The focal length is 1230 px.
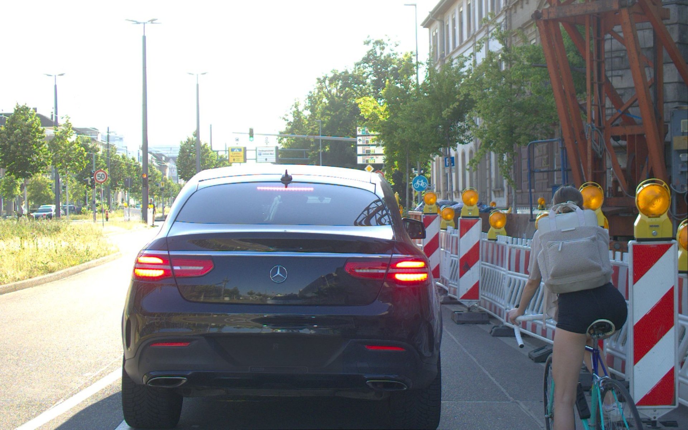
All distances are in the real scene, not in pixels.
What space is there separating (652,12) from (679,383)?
8.35 meters

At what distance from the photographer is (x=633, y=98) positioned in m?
17.6

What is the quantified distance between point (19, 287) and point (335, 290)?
1290 cm

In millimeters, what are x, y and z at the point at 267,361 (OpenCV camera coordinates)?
(-418, 836, 6868)

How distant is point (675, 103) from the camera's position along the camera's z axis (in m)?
15.4

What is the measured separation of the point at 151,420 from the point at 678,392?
3.25 m

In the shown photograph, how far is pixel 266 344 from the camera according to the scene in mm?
6982

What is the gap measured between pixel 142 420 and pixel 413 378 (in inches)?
70.2

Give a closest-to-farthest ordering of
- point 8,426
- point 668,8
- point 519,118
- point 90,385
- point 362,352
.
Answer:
1. point 362,352
2. point 8,426
3. point 90,385
4. point 668,8
5. point 519,118

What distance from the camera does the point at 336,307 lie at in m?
7.04

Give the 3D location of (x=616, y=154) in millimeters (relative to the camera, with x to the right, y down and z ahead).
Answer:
(3483, -709, 15572)

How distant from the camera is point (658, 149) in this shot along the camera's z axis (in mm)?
15518

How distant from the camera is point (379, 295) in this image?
7.07 m

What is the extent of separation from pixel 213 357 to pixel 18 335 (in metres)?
6.74

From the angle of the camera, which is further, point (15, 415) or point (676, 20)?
point (676, 20)

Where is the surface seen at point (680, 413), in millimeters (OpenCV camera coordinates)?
(2070, 1230, 7495)

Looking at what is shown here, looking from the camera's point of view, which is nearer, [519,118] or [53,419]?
[53,419]

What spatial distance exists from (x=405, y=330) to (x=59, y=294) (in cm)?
1291

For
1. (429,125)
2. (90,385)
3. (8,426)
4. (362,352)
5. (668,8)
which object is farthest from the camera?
(429,125)

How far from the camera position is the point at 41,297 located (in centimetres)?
1817

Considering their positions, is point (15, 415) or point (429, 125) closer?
point (15, 415)

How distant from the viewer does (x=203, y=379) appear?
7.00 metres

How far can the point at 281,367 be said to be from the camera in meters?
6.98
